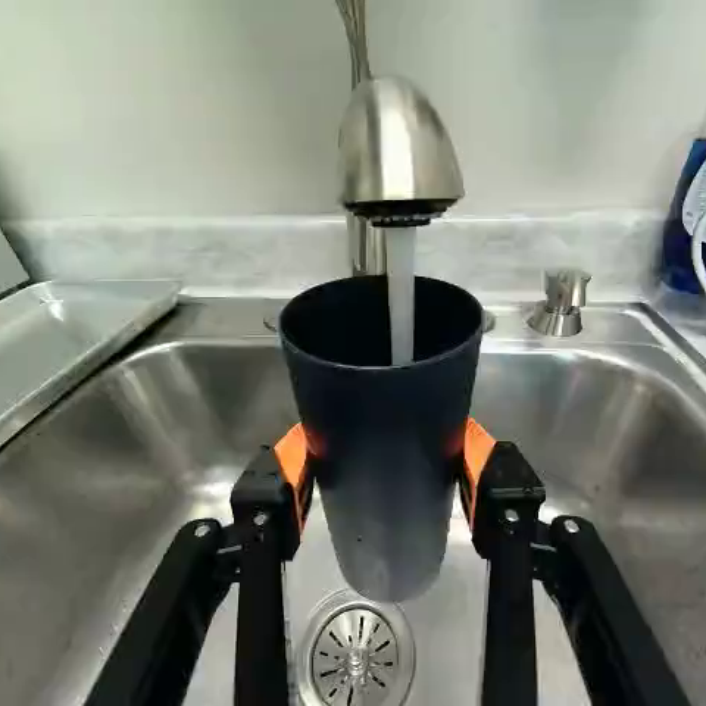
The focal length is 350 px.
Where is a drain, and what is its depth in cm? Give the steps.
Pixel: (359, 656)
Edge pixels: (299, 647), (414, 647)
Size in the image = 414 - 299 = 115 px
Actual size: about 11.4 cm
Depth = focal length * actual size / size in the image = 350 * 11.4 / 115 = 34.7 cm
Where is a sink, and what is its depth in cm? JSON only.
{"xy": [569, 412], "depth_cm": 36.4}
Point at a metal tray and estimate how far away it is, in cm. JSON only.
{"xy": [46, 359], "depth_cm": 37.2}
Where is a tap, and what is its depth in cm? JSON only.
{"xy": [399, 143], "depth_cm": 13.0}
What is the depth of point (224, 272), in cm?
47.9
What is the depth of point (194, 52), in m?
0.364
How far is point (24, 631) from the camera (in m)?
0.275
